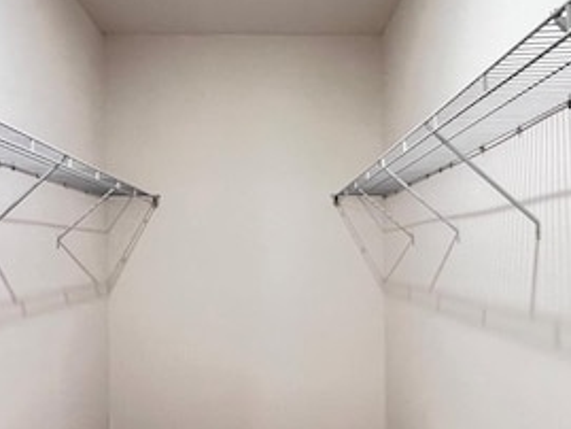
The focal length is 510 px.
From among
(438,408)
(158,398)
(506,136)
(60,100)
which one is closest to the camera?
(506,136)

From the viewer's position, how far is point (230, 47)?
321 cm

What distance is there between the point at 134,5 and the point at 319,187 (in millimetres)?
1416

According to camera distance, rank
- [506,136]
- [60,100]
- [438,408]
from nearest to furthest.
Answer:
[506,136]
[438,408]
[60,100]

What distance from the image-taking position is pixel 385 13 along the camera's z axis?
2.95 metres

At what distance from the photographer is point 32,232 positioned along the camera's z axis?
6.92 ft

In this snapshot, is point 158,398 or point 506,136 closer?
point 506,136

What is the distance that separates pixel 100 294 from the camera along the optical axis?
9.50ft

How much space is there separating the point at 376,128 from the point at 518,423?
2113mm

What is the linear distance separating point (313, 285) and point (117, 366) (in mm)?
1286

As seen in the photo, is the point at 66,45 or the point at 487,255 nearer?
the point at 487,255

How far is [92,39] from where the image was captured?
2.98 meters

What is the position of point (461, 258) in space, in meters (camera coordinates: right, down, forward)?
(0.64, 0.17, 1.84)

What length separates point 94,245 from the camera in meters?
2.84

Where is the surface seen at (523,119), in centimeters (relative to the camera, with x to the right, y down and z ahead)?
(65, -25, 143)

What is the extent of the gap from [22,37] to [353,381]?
2.45 m

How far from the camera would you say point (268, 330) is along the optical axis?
305cm

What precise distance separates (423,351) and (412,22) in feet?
5.21

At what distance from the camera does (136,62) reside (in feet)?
10.4

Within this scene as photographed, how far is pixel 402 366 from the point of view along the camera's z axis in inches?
104

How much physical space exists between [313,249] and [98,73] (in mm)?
1618

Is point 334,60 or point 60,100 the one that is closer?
point 60,100

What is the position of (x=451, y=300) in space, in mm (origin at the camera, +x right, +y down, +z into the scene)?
(645, 342, 1938)
